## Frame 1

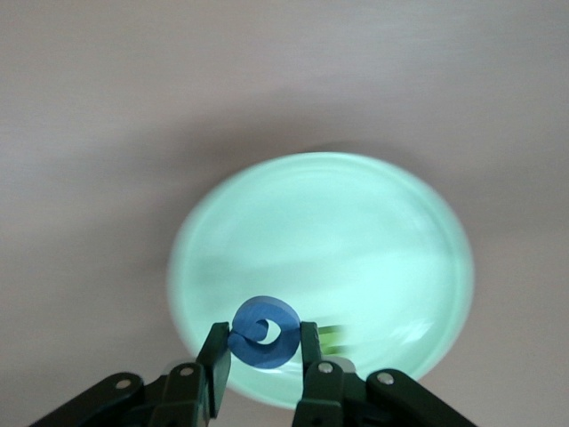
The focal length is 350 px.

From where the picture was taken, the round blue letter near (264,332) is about 15 centimetres away.
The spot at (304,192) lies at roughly 23 centimetres from the camera.
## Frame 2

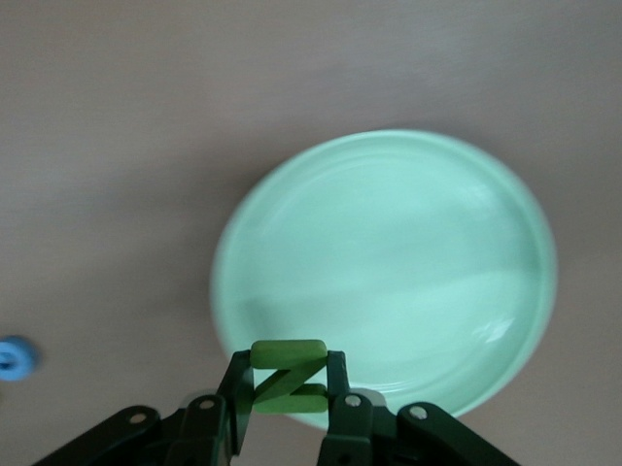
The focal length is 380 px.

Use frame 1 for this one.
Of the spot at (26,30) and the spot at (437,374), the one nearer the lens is the spot at (26,30).
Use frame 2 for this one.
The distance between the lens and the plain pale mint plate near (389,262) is 24 centimetres.
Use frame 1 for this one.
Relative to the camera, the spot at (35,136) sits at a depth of 23 centimetres.
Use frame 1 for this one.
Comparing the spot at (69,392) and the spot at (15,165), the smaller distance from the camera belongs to the spot at (15,165).
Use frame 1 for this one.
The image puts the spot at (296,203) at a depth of 24 centimetres.
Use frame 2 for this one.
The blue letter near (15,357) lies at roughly 26 centimetres from the camera.
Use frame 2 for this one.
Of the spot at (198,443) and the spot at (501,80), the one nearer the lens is the spot at (198,443).
